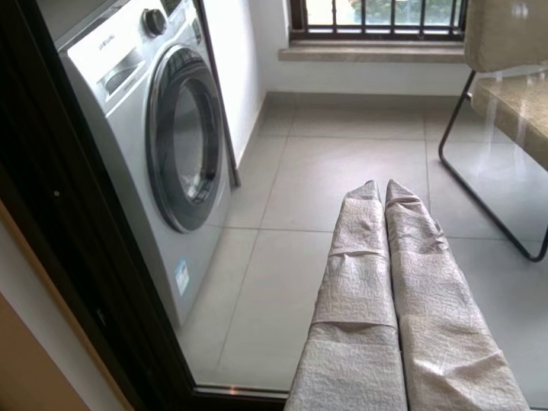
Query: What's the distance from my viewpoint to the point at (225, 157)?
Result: Its depth is about 1.77 meters.
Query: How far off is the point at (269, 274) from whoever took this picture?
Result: It's about 1.57 meters away.
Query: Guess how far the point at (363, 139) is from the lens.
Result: That's 2.01 meters.
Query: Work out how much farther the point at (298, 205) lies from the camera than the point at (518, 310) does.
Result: Estimated 0.44 meters.
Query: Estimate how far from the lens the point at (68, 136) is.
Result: 0.76 meters from the camera.
